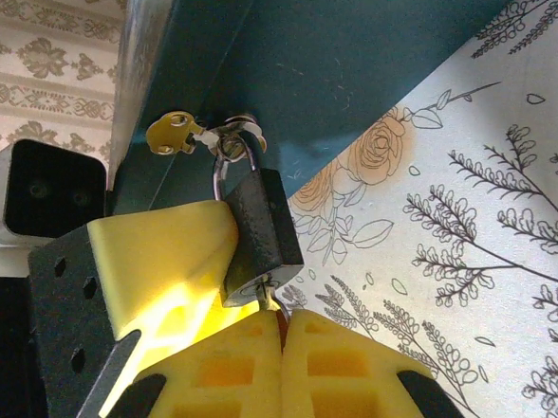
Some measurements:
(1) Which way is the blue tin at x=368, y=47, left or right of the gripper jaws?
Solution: right
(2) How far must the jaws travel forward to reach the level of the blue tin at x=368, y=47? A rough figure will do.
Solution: around 3cm
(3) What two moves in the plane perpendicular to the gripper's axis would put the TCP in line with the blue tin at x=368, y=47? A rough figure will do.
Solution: 2cm to the right / 6cm up
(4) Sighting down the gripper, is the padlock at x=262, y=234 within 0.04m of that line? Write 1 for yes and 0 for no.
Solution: 1
